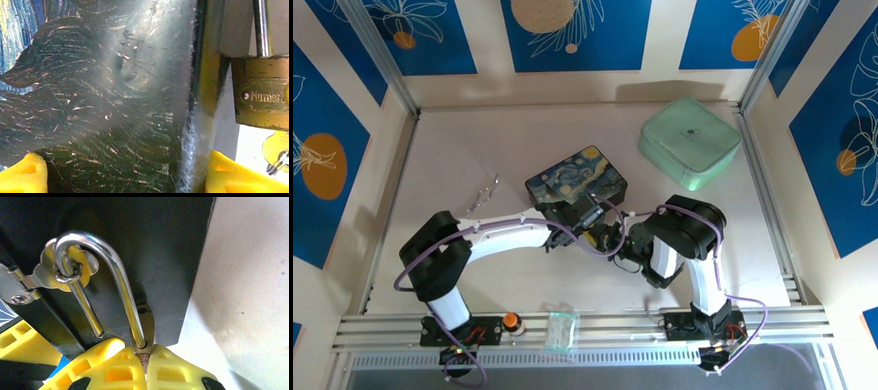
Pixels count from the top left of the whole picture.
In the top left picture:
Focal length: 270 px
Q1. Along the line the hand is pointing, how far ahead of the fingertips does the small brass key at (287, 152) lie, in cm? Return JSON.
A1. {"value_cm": 2.6}

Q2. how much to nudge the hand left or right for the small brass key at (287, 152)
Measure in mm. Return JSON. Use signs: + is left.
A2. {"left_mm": -74}

